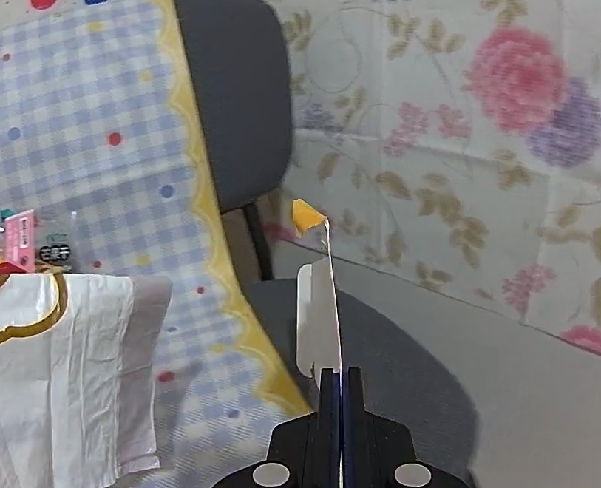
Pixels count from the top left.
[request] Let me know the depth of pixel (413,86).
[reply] I'd estimate 49.2 cm.
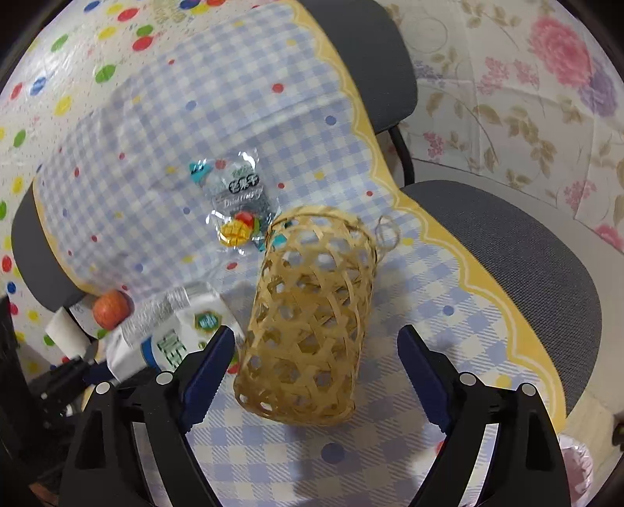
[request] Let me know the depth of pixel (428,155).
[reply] I'd estimate 43.4 cm.
